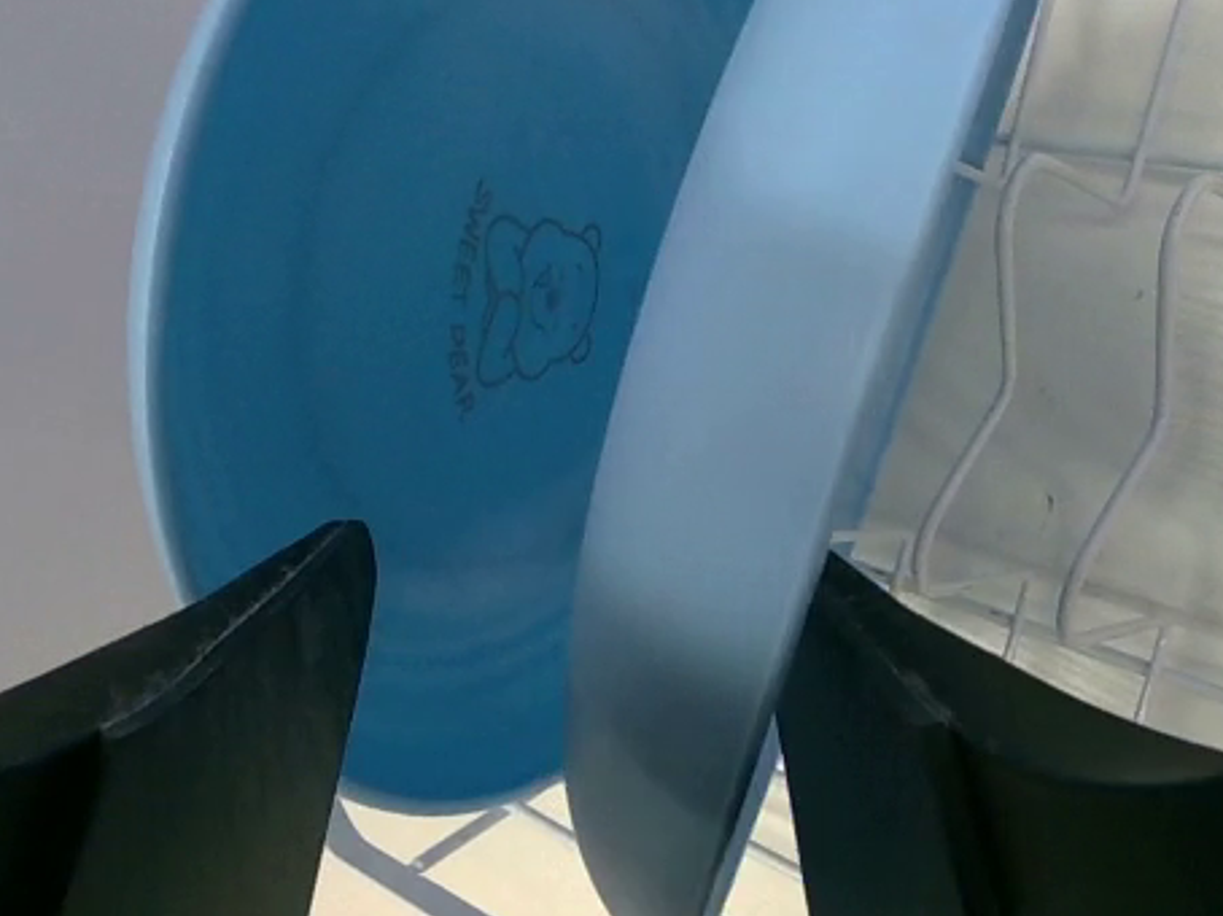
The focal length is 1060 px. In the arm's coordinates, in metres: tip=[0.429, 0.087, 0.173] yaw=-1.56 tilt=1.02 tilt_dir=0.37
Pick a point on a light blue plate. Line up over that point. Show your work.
Light blue plate: pixel (451, 71)
Going straight down, the gripper lands at: (876, 511)
Offset right in the image ≈ -0.023 m
Offset up in the image ≈ 0.073 m
Image right, in the arm's axes = (cos(yaw), sin(yaw)) = (cos(-1.56), sin(-1.56)) = (0.011, -1.000)
Image up, in the arm's axes = (-sin(yaw), cos(yaw)) = (1.000, 0.011)
Move = offset right * image right + offset up * image up = -0.023 * (0.011, -1.000) + 0.073 * (1.000, 0.011) = (0.073, 0.024) m
New position = tip + move = (0.429, 0.087) + (0.073, 0.024) = (0.502, 0.111) m
Distance to move = sqrt(0.073^2 + 0.024^2) = 0.077 m
Already lined up (within 0.02 m)? 0.077 >= 0.02, so no
